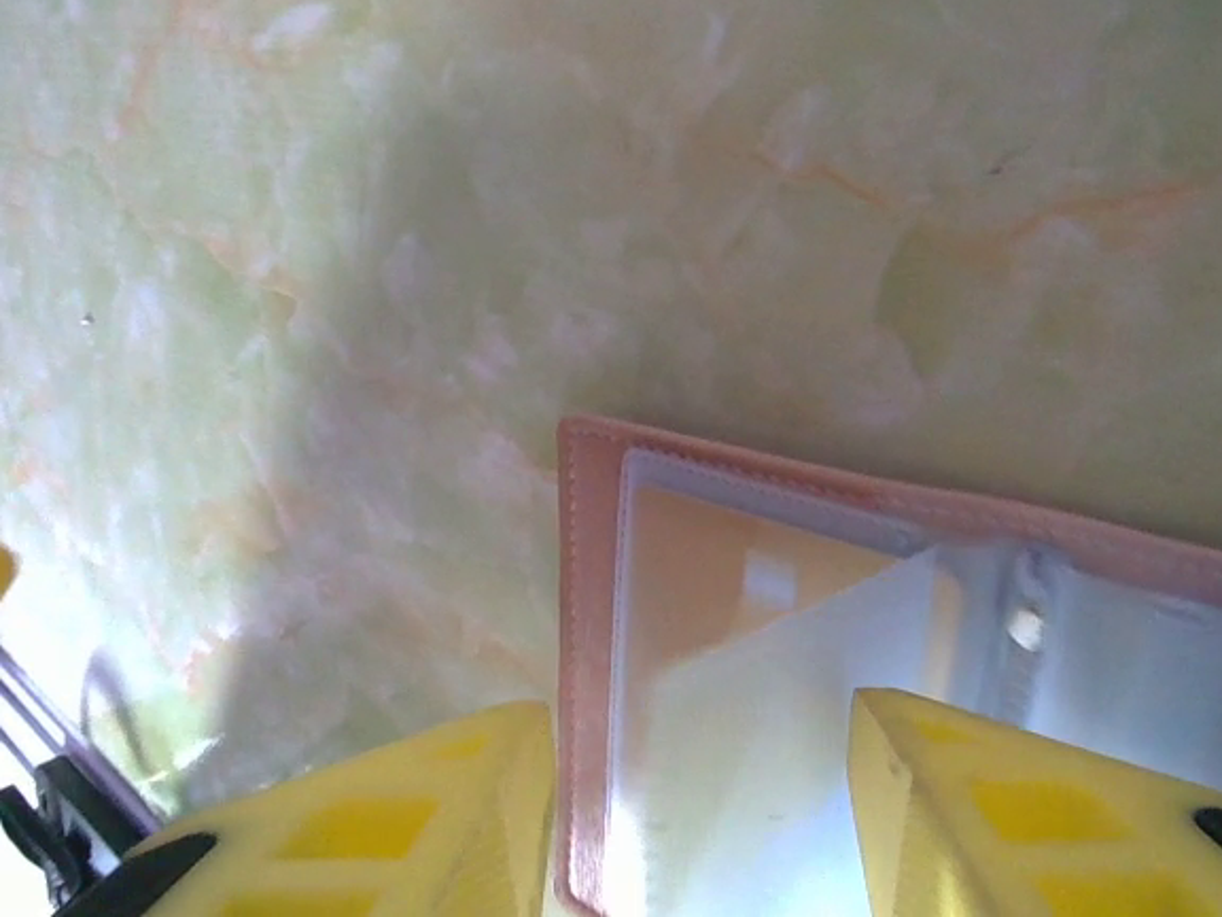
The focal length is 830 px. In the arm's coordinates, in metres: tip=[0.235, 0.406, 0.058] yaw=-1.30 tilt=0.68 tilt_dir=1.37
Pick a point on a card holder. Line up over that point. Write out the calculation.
Card holder: pixel (743, 586)
Going straight down, the gripper lands at: (852, 616)
Gap right in the image: about -0.020 m
Gap up in the image: about 0.000 m
Image right, in the arm's axes = (cos(yaw), sin(yaw)) = (cos(-1.30), sin(-1.30)) = (0.267, -0.964)
Image up, in the arm's axes = (-sin(yaw), cos(yaw)) = (0.964, 0.267)
Move = gap right * image right + gap up * image up = -0.020 * (0.267, -0.964) + 0.000 * (0.964, 0.267) = (-0.005, 0.019) m
New position = tip + move = (0.235, 0.406) + (-0.005, 0.019) = (0.230, 0.425) m
Distance to move = sqrt((-0.005)^2 + 0.019^2) = 0.01965 m
Already lined up (within 0.02 m)? 0.01965 < 0.02, so yes
